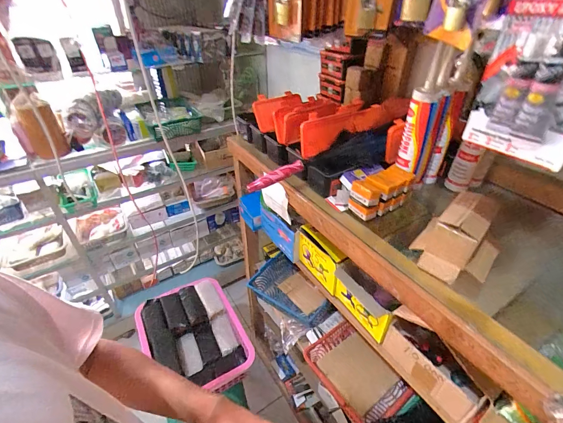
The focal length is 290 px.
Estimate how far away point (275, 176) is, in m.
0.572
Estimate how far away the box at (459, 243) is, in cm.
46.8
